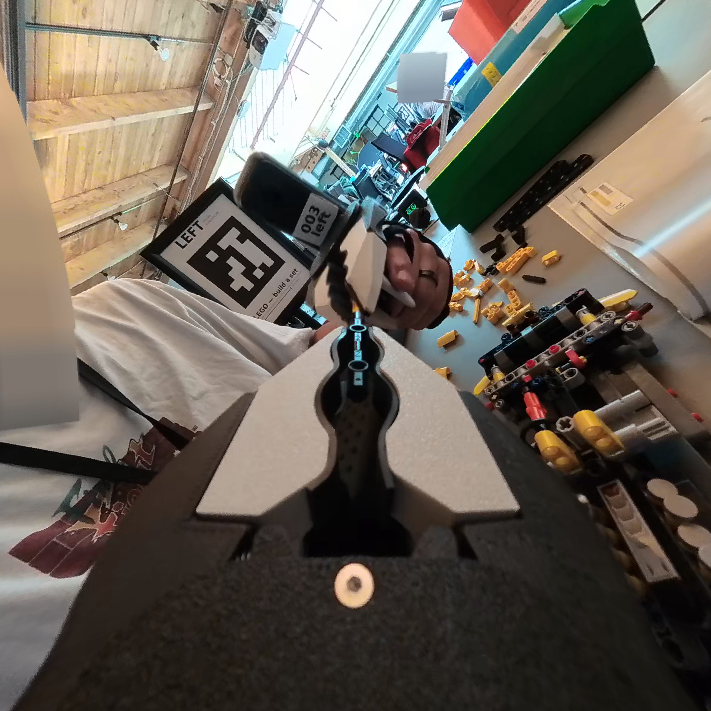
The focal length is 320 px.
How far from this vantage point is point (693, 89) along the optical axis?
11.61 inches

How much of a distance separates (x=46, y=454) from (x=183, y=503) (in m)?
0.34

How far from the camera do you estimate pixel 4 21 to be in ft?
6.65

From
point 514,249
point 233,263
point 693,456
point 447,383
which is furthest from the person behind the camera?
point 233,263

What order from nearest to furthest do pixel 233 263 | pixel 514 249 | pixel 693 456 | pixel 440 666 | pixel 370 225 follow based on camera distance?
pixel 440 666, pixel 693 456, pixel 370 225, pixel 514 249, pixel 233 263

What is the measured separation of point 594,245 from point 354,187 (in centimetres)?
464.5

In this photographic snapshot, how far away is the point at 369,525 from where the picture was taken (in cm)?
26.5

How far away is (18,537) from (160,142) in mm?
5744

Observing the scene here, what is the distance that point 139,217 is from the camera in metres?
5.09

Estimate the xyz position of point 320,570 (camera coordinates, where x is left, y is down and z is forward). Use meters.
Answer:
(0.006, 0.034, 0.051)

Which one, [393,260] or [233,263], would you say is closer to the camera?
[393,260]

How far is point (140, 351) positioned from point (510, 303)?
0.42m

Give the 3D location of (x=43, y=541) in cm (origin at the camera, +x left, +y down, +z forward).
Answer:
(25.0, 15.0, 26.0)

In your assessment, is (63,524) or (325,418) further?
(63,524)

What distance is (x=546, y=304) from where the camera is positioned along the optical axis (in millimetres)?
275

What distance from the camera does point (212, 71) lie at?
4251 mm

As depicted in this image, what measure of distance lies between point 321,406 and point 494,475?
47 mm

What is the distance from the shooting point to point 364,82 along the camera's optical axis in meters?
5.09

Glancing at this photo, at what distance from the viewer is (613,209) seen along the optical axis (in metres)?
0.28

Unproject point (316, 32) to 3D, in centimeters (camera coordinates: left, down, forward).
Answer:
(55.1, -465.6, 480.9)

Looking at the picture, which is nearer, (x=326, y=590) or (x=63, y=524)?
(x=326, y=590)

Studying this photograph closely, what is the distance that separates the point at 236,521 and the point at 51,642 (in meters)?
0.30

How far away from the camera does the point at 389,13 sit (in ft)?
15.12
